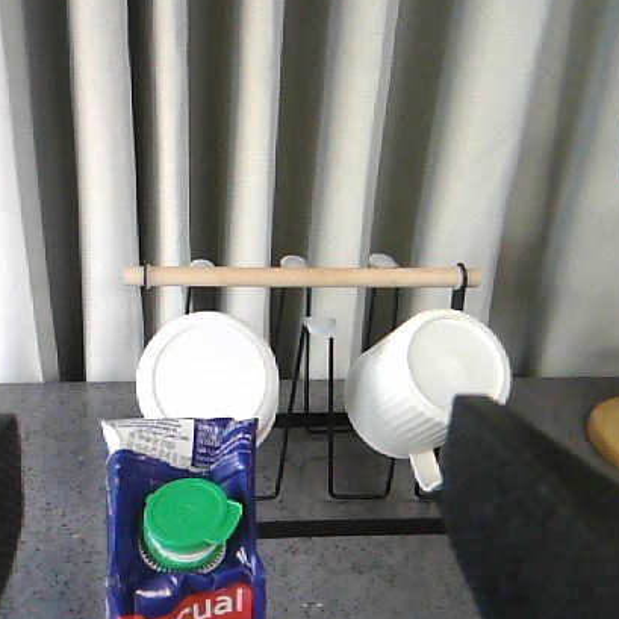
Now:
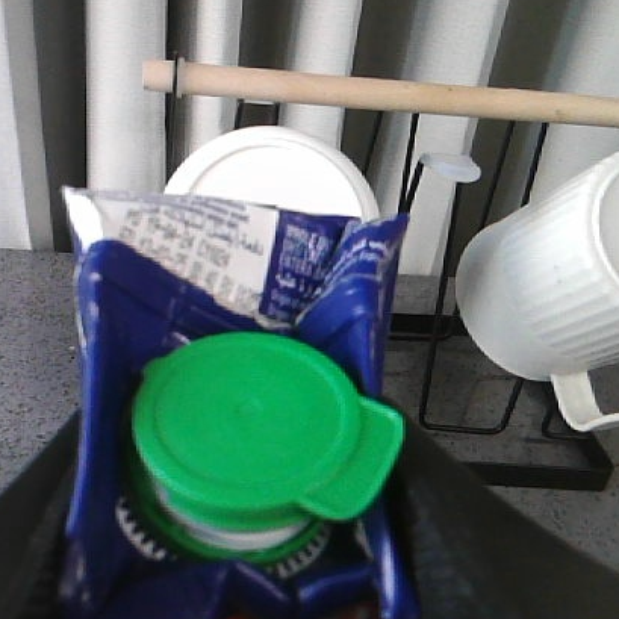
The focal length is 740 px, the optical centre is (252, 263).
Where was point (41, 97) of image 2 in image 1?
[48, 271]
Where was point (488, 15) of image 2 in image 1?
[362, 196]
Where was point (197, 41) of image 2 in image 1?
[159, 228]
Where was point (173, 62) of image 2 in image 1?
[143, 268]
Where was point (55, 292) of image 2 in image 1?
[64, 415]
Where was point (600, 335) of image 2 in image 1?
[419, 428]
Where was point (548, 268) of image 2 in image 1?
[385, 388]
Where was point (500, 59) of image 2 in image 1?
[379, 219]
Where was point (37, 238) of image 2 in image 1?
[47, 372]
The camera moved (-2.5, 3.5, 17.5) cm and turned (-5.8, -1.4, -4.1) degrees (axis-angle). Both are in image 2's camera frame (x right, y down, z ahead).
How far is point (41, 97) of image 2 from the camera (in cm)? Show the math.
Same point in image 1: (48, 271)
Lens distortion: small
Without the rotation = (48, 271) rotated by (5.8, 1.4, 4.1) degrees = (69, 182)
Shift in y = 182 - 97 = 85 px
Pixels from centre = 182 - 263 = -81 px
Depth = (focal length × move down - pixels from centre × move ahead) / shift = (740 × 3.5 - (-81) × 17.5) / 85 = (2590 - (-1417.5)) / 85 = 4007.5 / 85 = 47.1 cm
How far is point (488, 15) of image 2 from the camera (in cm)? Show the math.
Same point in image 1: (362, 196)
Lens distortion: small
Without the rotation = (362, 196) rotated by (5.8, 1.4, 4.1) degrees = (390, 128)
Shift in y = 128 - 15 = 113 px
Pixels from centre = 128 - 263 = -135 px
Depth = (focal length × move down - pixels from centre × move ahead) / shift = (740 × 3.5 - (-135) × 17.5) / 113 = (2590 - (-2362.5)) / 113 = 4952.5 / 113 = 43.8 cm
